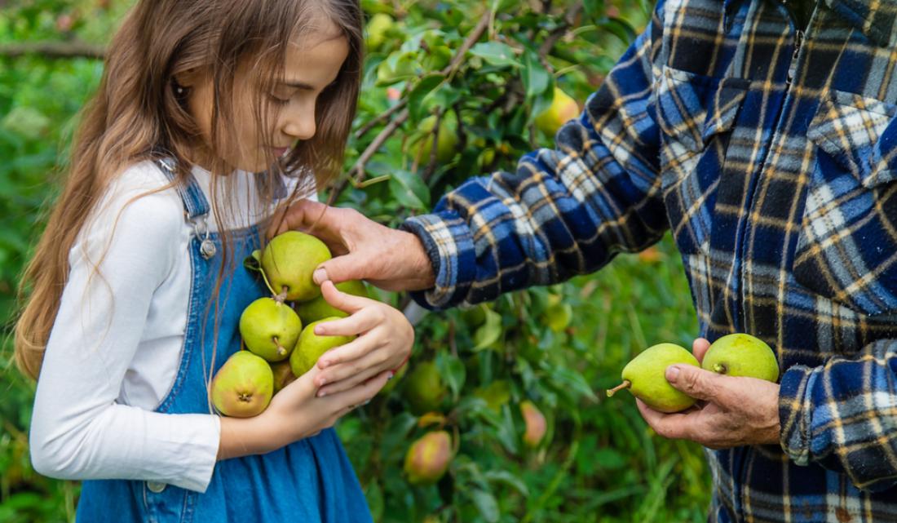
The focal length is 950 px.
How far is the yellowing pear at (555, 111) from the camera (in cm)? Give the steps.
Endpoints: (568, 94), (544, 134)
Actual span ≈ 9.2 cm
Span in the image = √((568 − 544)² + (134 − 94)²) = 47 px
Distance from the camera = focal length × actual span ÷ span in the image = 950 × 9.2 ÷ 47 = 186.0 cm
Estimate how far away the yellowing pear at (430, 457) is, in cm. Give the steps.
Endpoints: (428, 432), (428, 483)
Actual span ≈ 9.8 cm
Span in the image = 483 − 432 = 51 px
Distance from the camera = focal length × actual span ÷ span in the image = 950 × 9.8 ÷ 51 = 182.5 cm
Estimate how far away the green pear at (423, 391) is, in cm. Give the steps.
Endpoints: (415, 366), (434, 410)
Actual span ≈ 9.4 cm
Span in the image = √((434 − 415)² + (410 − 366)²) = 48 px
Distance from the camera = focal length × actual span ÷ span in the image = 950 × 9.4 ÷ 48 = 186.0 cm
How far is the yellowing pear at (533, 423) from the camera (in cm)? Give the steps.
Endpoints: (529, 400), (534, 446)
Actual span ≈ 10.3 cm
Span in the image = √((534 − 529)² + (446 − 400)²) = 46 px
Distance from the camera = focal length × actual span ÷ span in the image = 950 × 10.3 ÷ 46 = 212.7 cm
